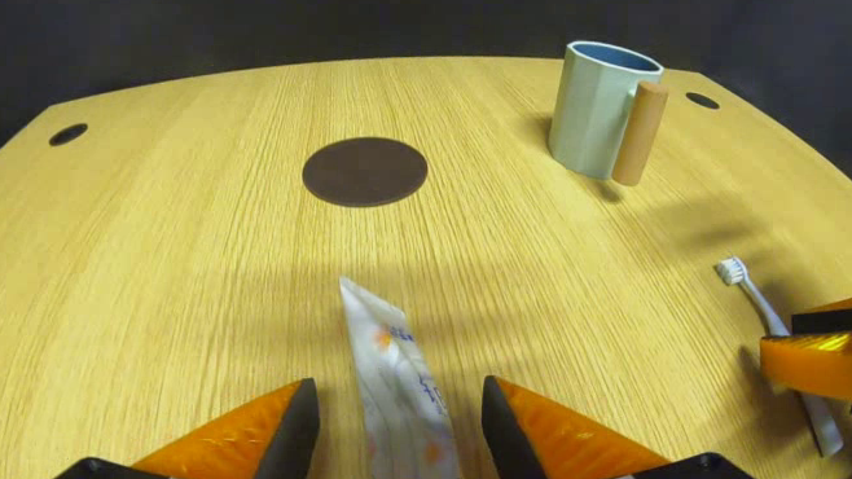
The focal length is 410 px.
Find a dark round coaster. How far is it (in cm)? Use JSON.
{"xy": [363, 170], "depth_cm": 32.1}
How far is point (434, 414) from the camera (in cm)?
15.4
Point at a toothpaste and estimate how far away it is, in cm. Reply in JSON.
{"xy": [412, 461], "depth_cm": 13.8}
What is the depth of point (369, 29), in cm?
49.7
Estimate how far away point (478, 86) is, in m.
0.46
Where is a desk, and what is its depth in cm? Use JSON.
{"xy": [115, 251], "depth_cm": 24.5}
